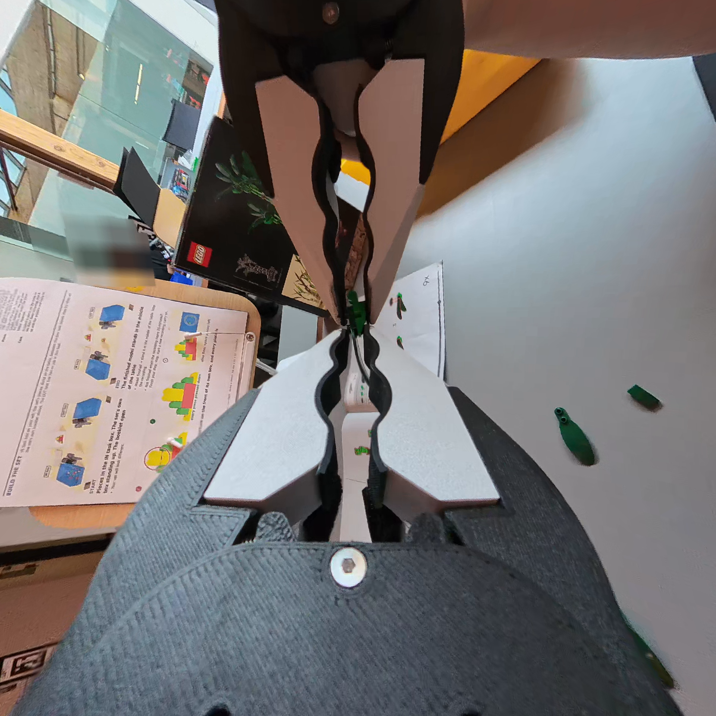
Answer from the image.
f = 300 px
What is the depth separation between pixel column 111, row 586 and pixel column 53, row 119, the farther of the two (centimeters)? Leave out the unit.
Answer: 336.9
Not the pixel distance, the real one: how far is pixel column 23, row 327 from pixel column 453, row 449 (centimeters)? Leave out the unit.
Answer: 55.8
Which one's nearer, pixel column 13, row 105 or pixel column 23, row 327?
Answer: pixel column 23, row 327
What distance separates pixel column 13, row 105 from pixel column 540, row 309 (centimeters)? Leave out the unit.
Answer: 553.2
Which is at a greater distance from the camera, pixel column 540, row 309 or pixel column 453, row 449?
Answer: pixel column 540, row 309
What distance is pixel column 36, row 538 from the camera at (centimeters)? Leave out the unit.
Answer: 308.0
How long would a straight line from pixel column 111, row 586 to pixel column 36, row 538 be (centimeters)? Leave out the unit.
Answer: 480.2
